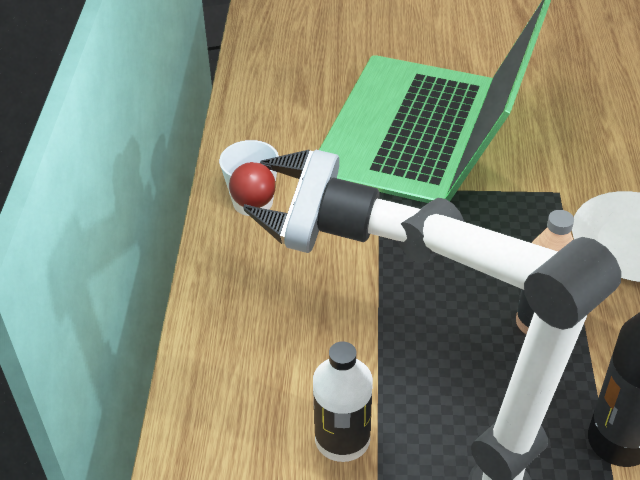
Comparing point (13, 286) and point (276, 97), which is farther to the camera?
point (276, 97)

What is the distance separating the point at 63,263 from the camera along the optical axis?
3.511 ft

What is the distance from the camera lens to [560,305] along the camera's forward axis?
79.8 centimetres

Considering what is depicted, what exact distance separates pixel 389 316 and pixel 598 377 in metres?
0.279

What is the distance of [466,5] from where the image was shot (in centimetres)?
183.8

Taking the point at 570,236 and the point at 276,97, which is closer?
the point at 570,236

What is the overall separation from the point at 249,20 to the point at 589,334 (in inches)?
35.47

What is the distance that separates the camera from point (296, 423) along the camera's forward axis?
1.186 m

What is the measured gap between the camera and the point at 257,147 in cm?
143.7

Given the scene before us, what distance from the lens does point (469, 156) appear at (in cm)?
140.6

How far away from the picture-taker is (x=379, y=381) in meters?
1.228

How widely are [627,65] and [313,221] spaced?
2.749 feet

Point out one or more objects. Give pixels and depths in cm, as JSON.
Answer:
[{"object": "laptop", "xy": [425, 121], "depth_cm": 157.3}, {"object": "ball", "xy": [252, 185], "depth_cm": 114.6}]

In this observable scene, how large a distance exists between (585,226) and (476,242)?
0.490 meters

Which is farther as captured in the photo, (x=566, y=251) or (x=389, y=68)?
(x=389, y=68)

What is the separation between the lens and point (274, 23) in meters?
1.805

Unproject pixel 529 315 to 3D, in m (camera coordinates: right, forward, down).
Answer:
(0.270, 1.251, 0.097)

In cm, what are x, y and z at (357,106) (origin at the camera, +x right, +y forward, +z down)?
(6.2, 160.5, -22.1)
